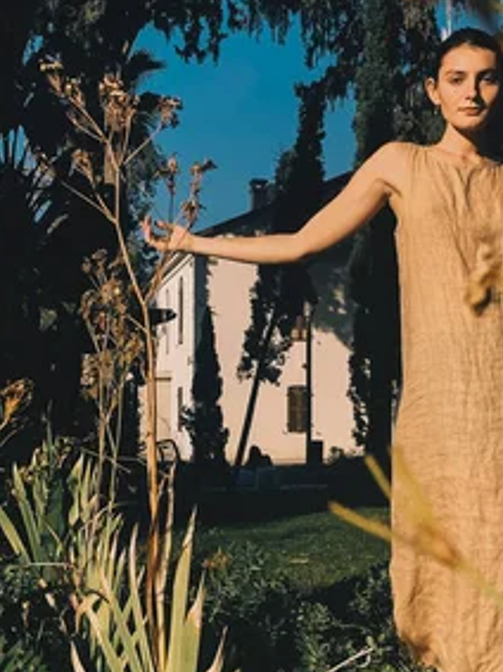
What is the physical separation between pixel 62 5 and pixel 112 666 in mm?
17919

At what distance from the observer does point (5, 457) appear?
18.6ft

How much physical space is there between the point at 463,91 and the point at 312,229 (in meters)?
0.63

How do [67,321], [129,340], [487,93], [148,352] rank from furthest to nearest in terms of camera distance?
[67,321] → [487,93] → [129,340] → [148,352]

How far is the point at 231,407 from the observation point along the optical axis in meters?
33.1

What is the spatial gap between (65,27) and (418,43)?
5.91 meters

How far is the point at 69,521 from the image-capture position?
12.8 ft

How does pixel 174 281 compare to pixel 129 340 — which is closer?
pixel 129 340

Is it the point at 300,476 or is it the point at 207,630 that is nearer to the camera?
the point at 207,630

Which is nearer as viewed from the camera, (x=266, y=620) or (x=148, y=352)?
(x=148, y=352)

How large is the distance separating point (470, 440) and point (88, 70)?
15.5 meters

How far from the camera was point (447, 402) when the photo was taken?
3.64 metres

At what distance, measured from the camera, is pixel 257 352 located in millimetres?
26914

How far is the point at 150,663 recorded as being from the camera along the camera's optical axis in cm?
221

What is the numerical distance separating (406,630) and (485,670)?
238 mm

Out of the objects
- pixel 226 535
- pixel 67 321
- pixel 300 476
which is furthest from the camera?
pixel 300 476

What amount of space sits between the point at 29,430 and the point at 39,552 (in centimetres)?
174

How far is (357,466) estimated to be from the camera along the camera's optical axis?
80.3 feet

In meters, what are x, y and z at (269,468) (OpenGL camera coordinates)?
(0.32, -2.35, -24.42)

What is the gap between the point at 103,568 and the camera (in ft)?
8.51

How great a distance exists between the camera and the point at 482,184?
144 inches

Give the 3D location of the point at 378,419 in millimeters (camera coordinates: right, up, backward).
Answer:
(2059, -1343, -22287)

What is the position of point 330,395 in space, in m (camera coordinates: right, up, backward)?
(1.94, -1.44, -33.56)
